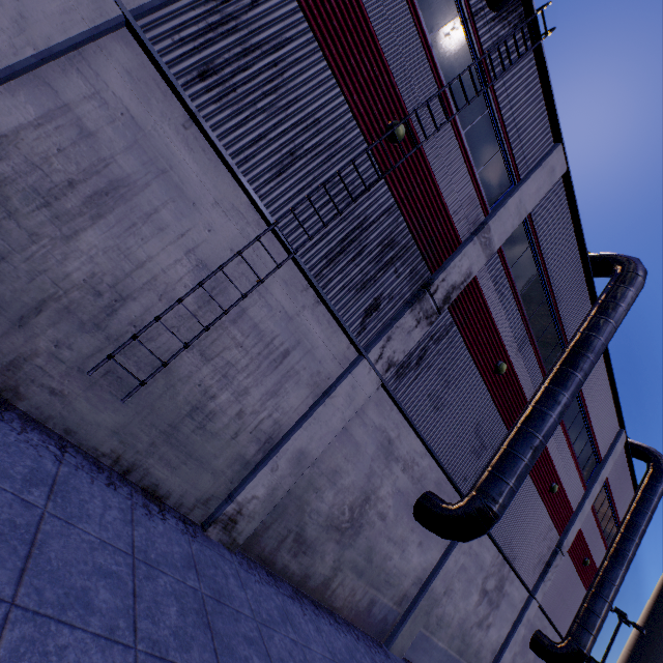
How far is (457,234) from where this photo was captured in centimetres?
923

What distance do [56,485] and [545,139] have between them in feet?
48.4

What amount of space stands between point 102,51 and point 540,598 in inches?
930

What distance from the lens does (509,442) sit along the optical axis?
980 centimetres

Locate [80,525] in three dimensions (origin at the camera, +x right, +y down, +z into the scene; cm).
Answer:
(-300, 232, 396)

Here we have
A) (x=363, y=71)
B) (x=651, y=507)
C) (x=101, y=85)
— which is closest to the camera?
(x=101, y=85)

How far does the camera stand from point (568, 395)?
1016 cm

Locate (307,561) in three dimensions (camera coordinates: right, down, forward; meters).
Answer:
(-0.60, 5.68, 8.17)

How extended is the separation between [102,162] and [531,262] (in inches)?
487

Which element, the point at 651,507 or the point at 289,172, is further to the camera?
the point at 651,507

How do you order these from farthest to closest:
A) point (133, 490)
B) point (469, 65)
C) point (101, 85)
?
point (469, 65) → point (133, 490) → point (101, 85)

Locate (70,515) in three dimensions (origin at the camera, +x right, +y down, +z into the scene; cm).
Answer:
(-312, 220, 397)

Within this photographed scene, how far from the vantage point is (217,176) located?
5.83 metres

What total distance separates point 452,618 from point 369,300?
491 inches

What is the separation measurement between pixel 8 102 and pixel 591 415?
849 inches

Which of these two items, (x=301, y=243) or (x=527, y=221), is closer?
(x=301, y=243)

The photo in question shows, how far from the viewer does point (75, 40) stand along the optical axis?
4.50 metres

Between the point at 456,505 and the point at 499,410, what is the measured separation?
3968 millimetres

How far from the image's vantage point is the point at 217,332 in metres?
6.22

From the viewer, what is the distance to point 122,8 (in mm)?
4641

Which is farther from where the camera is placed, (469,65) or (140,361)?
(469,65)

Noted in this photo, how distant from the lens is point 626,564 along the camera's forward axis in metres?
16.4

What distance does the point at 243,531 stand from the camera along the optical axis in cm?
690
